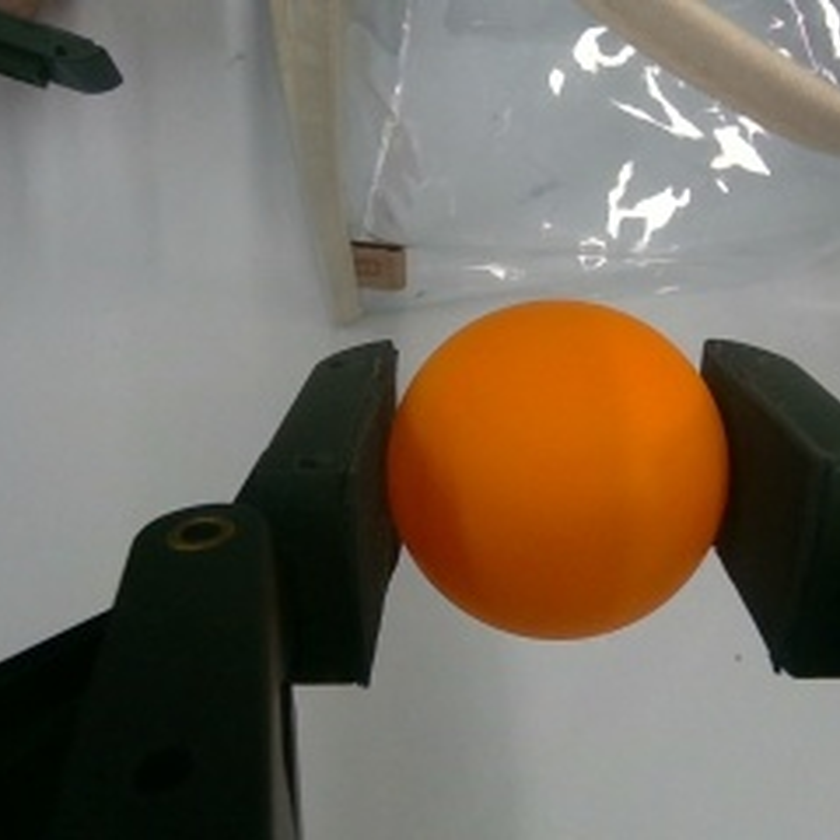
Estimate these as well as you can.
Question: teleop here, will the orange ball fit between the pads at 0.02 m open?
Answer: No.

